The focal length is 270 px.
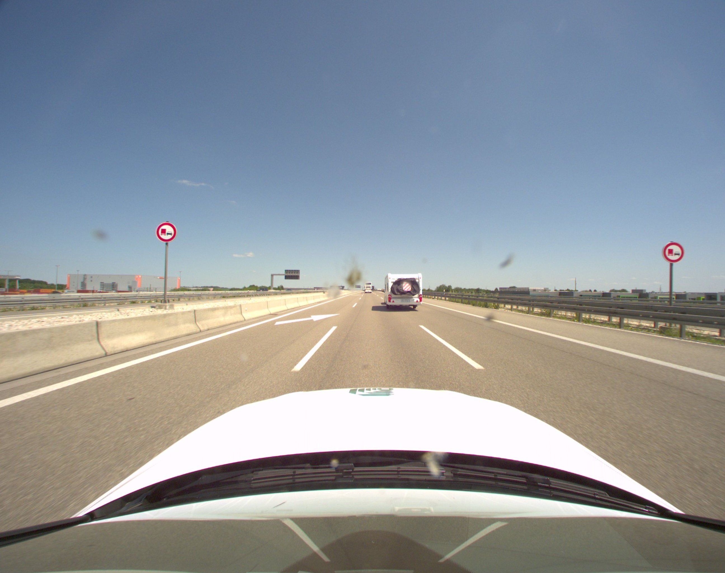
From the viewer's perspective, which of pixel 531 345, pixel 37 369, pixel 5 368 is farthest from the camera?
pixel 531 345

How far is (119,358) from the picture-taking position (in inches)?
244

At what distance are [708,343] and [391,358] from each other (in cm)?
858

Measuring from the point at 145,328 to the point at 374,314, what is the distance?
34.8 feet

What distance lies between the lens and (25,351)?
5007mm

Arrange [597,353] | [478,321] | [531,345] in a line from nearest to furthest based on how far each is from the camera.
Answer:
[597,353] < [531,345] < [478,321]

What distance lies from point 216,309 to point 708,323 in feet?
53.3

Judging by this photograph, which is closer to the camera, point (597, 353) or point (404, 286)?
point (597, 353)

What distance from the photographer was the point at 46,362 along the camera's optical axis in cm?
521

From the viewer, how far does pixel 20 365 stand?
4859 mm

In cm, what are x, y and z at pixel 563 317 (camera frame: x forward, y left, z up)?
(1422, -1025, -170)

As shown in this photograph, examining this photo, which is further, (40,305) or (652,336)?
(40,305)

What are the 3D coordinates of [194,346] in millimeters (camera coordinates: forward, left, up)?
(7345, 4687, -1647)

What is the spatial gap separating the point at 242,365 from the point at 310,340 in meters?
2.81

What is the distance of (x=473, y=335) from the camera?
8.60m

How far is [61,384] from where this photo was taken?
445 centimetres

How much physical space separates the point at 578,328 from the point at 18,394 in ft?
46.1

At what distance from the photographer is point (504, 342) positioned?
292 inches

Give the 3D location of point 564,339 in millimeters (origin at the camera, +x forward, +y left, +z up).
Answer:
(7860, -5714, -1551)

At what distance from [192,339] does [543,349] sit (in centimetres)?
977

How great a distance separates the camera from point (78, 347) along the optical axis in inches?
231

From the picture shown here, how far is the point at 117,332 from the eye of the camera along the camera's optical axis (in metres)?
6.83

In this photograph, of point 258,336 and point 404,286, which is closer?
point 258,336
